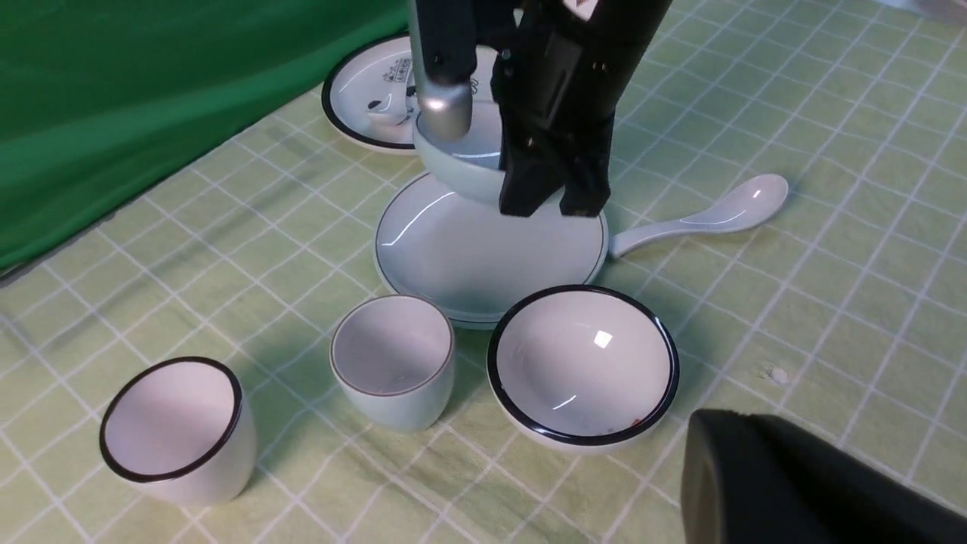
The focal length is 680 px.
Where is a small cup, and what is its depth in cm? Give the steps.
Position in the image: (176, 424)
Edge pixels: (178, 358), (178, 504)
Size in pixels = 504 - 358 = 146 px
Physical size ≈ 8.0 cm
Distance from the camera = focal length * physical size / size in pixels = 680 * 8.0 / 146 = 37.3 cm
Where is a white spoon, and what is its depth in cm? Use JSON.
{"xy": [750, 205], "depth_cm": 52.0}
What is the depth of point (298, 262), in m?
0.536
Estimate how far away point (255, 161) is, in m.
0.615
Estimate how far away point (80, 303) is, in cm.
52.1
